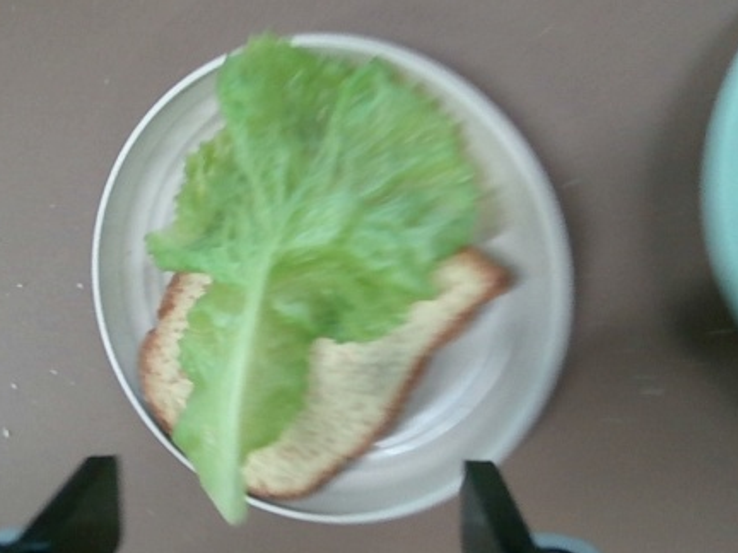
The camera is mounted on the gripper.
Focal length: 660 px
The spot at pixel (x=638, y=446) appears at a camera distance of 272 millimeters.
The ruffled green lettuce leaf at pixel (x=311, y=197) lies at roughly 245 millimeters from the camera.
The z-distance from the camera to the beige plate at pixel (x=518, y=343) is 262 millimeters.
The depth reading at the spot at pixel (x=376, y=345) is 261 millimeters.
